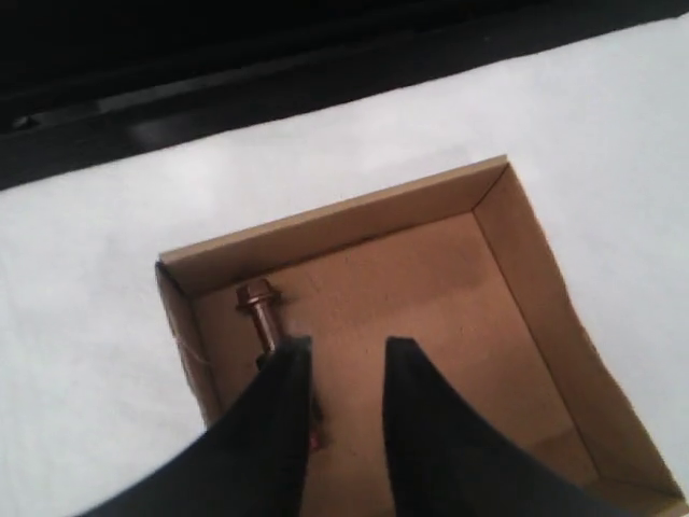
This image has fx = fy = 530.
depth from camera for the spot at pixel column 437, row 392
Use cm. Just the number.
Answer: 9.1
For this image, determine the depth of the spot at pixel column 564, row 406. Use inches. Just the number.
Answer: 9.8
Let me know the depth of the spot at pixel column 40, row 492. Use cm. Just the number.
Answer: 20.9
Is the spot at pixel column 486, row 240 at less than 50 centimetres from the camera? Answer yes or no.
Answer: yes
